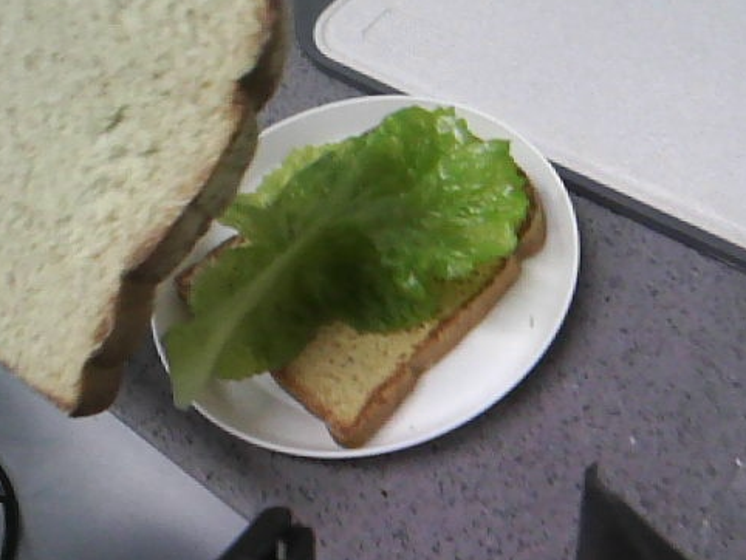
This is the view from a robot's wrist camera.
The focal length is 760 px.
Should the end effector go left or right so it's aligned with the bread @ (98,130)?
left
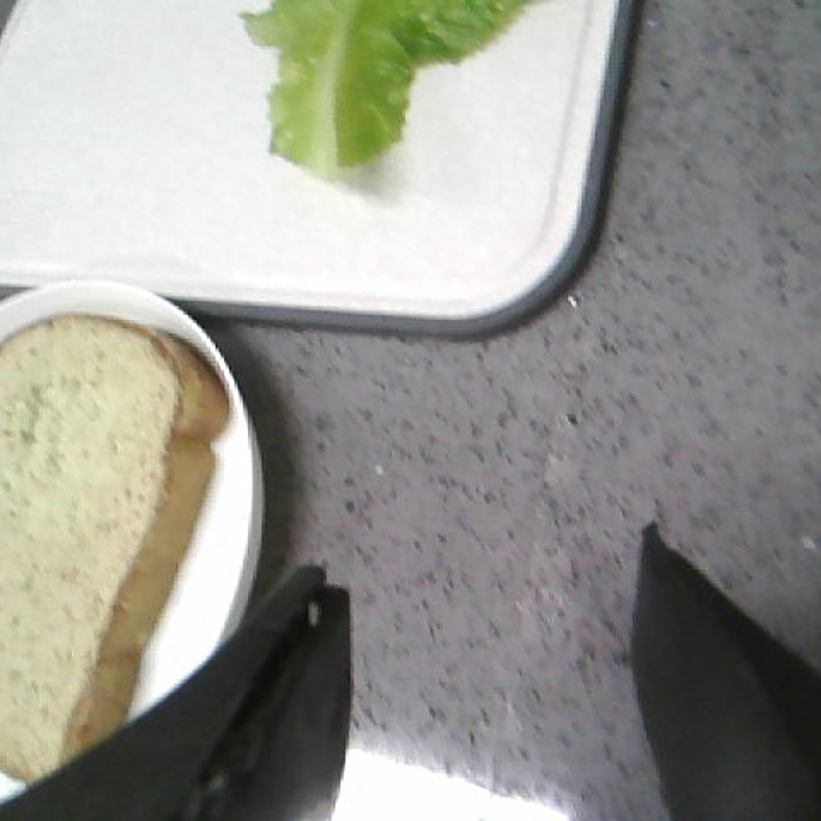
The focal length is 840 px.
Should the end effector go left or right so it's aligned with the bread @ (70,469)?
left
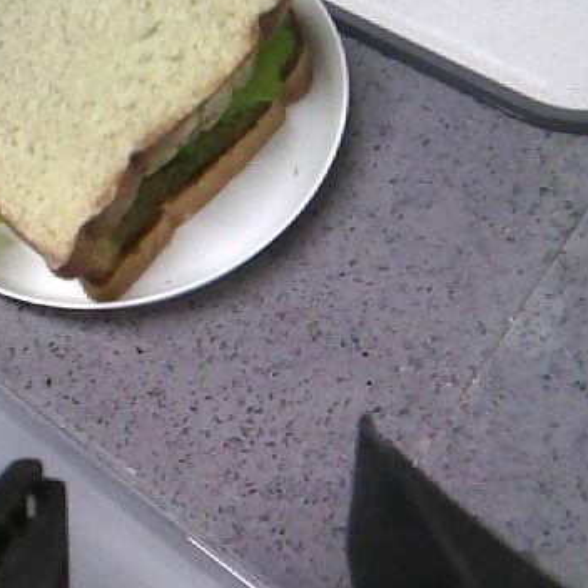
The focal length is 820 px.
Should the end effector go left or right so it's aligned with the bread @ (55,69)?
left
